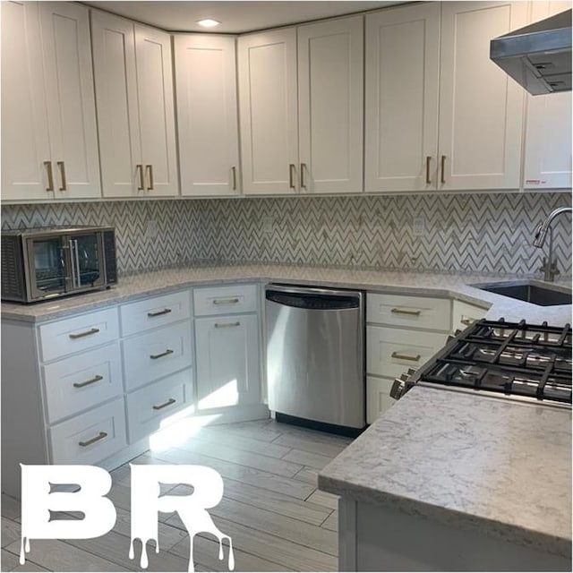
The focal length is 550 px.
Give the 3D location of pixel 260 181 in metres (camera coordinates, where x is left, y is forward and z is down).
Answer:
(0.16, 3.47, -0.66)

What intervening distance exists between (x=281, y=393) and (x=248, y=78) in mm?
1936

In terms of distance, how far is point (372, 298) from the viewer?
297 cm

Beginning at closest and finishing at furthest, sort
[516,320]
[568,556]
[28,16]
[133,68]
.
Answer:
[568,556], [516,320], [28,16], [133,68]

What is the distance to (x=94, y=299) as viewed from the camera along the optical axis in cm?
268

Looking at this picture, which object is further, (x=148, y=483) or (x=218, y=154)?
(x=218, y=154)

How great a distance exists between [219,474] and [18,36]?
2.27 m

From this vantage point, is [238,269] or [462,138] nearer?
[462,138]

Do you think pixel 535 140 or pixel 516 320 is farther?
pixel 535 140

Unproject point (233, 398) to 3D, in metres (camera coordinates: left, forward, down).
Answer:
(0.33, 3.40, 0.69)

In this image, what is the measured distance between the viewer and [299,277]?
3.19m

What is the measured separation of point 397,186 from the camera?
3070mm

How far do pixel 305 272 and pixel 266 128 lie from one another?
92 cm

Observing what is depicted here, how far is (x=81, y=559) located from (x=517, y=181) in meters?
2.60

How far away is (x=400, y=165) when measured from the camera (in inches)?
120

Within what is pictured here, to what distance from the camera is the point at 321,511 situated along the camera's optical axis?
2.45m

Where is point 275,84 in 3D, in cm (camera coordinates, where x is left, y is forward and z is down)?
(7, 332, -121)

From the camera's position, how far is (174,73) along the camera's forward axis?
10.9 ft

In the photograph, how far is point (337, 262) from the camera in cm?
365

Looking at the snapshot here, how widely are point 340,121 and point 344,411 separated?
1.65 meters

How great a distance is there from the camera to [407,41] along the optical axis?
2926 millimetres

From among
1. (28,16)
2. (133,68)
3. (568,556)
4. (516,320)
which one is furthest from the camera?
(133,68)

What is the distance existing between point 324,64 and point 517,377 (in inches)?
92.0
